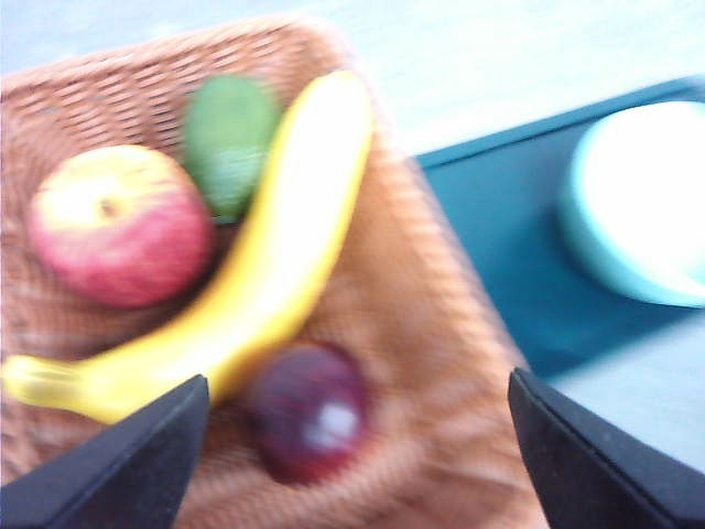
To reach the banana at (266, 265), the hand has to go left.
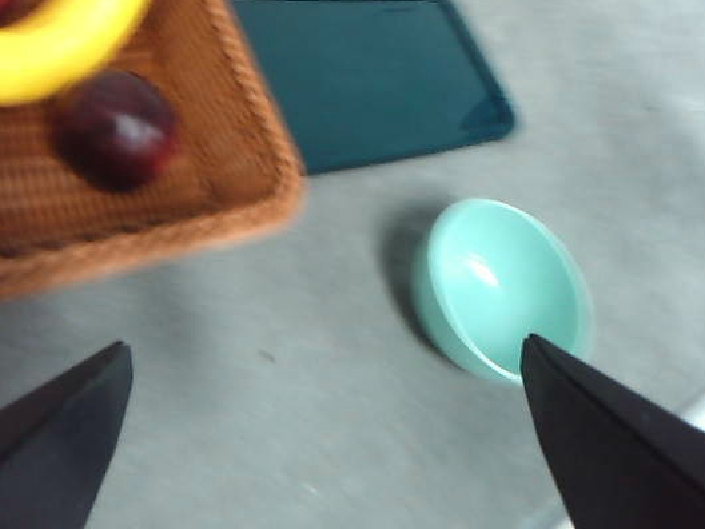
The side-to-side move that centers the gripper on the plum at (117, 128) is 106 millimeters to the left.
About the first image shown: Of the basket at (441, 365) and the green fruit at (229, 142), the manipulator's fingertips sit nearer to the basket.
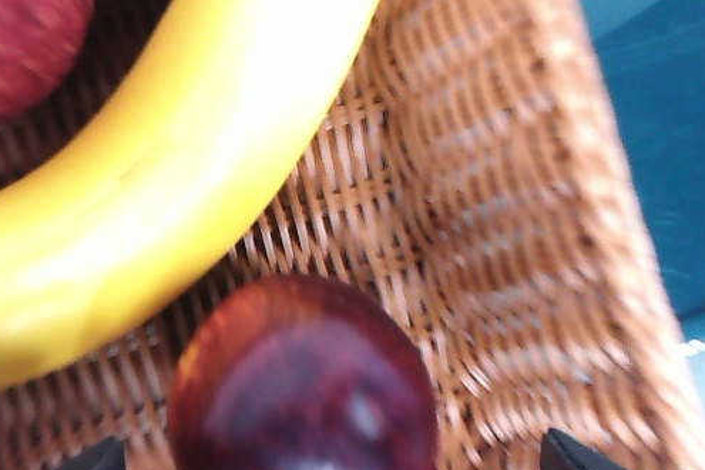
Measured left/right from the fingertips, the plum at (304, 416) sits 7 millimeters to the left.
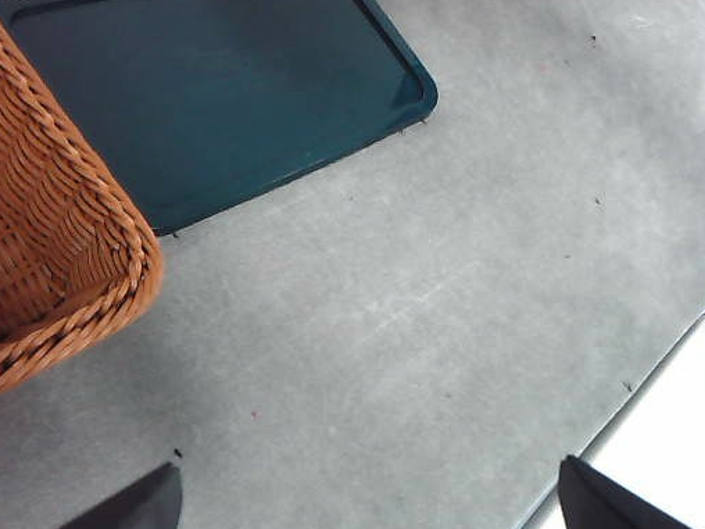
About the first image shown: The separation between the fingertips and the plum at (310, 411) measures 76 millimeters.
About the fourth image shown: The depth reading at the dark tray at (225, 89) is 403 millimeters.
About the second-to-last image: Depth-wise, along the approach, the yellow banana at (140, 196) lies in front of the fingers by 30 millimeters.
